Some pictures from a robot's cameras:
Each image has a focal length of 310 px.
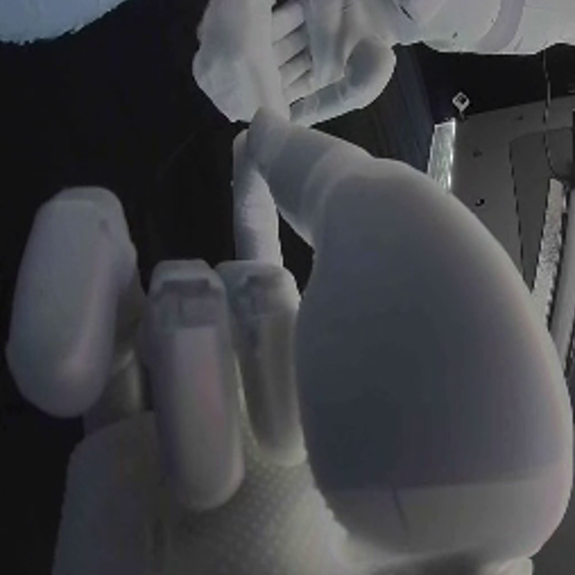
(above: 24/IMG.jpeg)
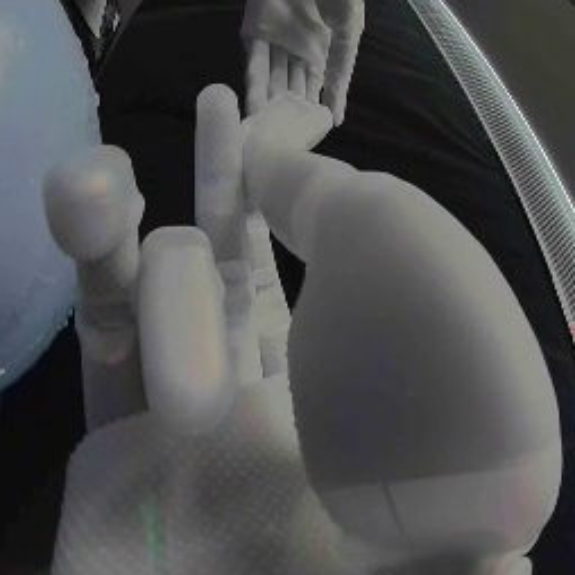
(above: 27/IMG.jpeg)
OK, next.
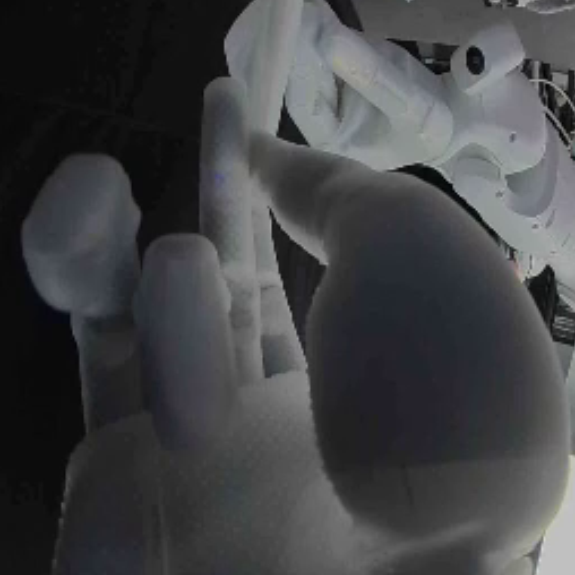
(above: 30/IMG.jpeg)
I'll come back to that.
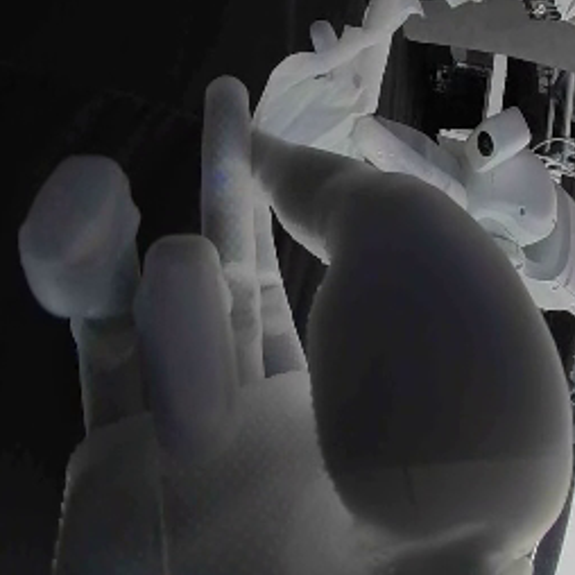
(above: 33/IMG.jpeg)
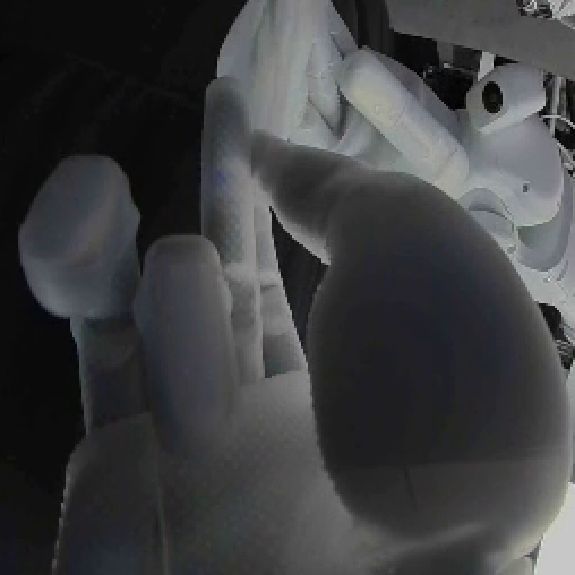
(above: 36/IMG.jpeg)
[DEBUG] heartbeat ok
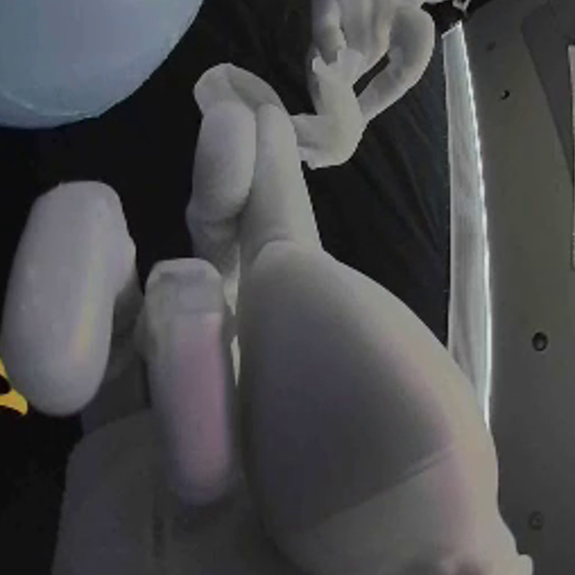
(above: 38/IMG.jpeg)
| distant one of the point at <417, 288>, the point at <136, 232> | The point at <417, 288> |
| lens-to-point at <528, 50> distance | 1.46 m |
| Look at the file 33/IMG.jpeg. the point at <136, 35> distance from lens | 0.40 m |
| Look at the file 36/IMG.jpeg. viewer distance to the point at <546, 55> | 0.43 m |
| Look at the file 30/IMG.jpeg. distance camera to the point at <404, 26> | 0.57 m |
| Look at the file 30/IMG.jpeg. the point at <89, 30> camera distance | 0.36 m |
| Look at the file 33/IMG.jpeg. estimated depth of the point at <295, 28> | 0.71 m |
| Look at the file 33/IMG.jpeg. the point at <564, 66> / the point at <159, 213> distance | 0.94 m |
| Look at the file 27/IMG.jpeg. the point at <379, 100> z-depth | 1.17 m |
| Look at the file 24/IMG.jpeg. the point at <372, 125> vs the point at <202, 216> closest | The point at <202, 216> |
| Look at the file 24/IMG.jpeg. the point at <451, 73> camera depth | 2.27 m |
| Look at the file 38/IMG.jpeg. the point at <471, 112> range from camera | 1.77 m |
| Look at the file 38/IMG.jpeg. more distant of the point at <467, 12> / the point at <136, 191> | The point at <467, 12> |
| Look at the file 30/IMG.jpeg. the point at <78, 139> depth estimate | 0.41 m |
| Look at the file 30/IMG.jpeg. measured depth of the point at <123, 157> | 0.51 m |
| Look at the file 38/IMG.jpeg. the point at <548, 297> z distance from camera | 1.09 m |
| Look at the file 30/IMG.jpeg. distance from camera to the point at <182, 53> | 0.55 m |
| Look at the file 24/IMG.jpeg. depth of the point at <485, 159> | 2.04 m |
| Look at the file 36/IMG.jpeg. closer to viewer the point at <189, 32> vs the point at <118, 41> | The point at <118, 41> |
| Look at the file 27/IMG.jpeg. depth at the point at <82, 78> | 0.10 m |
